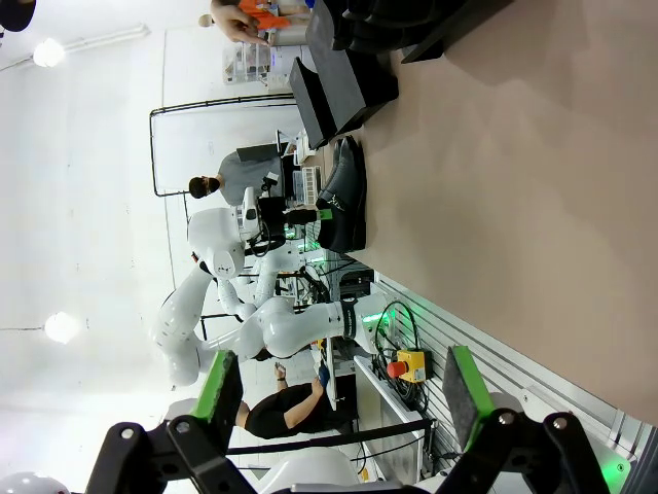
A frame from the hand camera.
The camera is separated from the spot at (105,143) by 4.15 m.
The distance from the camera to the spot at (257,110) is 4.61 m.
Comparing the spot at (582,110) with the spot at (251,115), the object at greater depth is the spot at (251,115).
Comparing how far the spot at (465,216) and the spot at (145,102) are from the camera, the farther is the spot at (145,102).
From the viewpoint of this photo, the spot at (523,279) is 0.33 m away.
